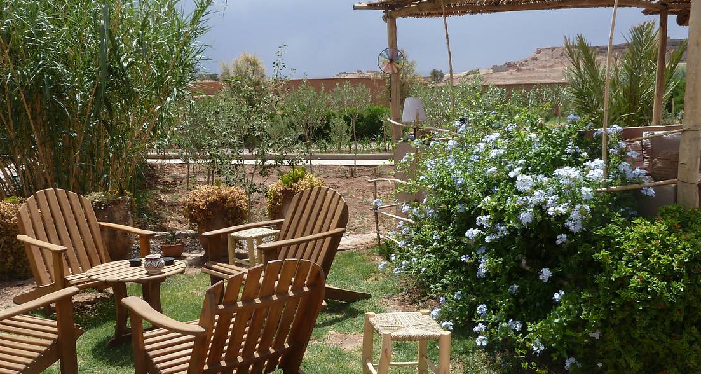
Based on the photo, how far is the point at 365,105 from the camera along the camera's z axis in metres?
17.9

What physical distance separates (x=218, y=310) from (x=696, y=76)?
7.99 ft

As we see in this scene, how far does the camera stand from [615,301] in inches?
111

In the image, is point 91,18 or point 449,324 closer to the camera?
point 449,324

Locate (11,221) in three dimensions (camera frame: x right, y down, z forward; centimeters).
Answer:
(-290, 30, 516)

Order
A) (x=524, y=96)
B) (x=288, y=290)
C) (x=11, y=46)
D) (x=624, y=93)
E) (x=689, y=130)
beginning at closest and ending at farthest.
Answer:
(x=288, y=290) < (x=689, y=130) < (x=11, y=46) < (x=624, y=93) < (x=524, y=96)

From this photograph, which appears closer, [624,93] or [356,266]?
[356,266]

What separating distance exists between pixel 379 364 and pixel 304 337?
0.36 meters

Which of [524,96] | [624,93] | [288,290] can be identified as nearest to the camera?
[288,290]

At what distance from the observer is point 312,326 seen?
9.04 feet

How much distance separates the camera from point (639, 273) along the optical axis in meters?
2.78

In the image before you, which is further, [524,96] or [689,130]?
[524,96]

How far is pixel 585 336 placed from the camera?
2.94 meters

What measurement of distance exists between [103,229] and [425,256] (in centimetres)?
314

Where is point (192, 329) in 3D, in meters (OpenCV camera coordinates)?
(-0.61, 0.55, 2.35)

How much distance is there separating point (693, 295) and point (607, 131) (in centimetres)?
120

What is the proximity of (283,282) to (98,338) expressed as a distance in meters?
1.88

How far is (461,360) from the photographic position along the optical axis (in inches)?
136

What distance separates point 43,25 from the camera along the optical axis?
17.8 feet

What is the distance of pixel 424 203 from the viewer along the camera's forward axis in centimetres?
452

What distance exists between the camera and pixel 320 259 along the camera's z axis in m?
4.17

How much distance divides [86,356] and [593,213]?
9.51ft

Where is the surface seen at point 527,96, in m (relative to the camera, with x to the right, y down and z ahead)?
(3.86, -1.96, 14.05)
